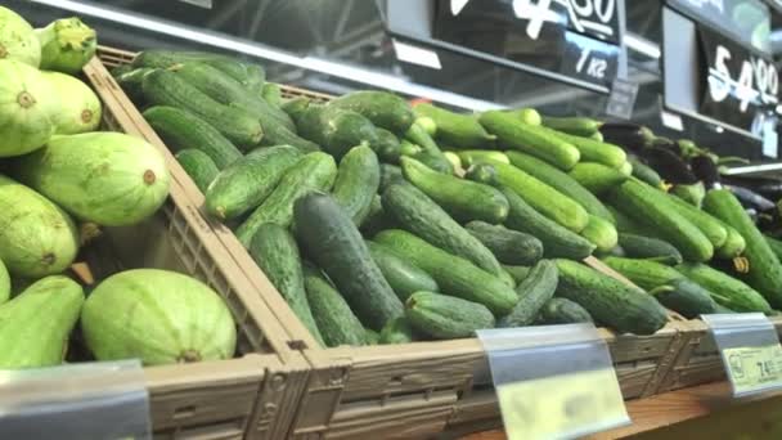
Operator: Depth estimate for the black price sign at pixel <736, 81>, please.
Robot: It's about 190.7 cm away.
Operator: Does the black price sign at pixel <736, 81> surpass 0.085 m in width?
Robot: Yes
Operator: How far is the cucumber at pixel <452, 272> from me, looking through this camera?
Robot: It's about 92.8 cm away.
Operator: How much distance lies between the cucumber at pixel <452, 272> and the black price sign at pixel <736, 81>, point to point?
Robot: 114.9 cm or so.
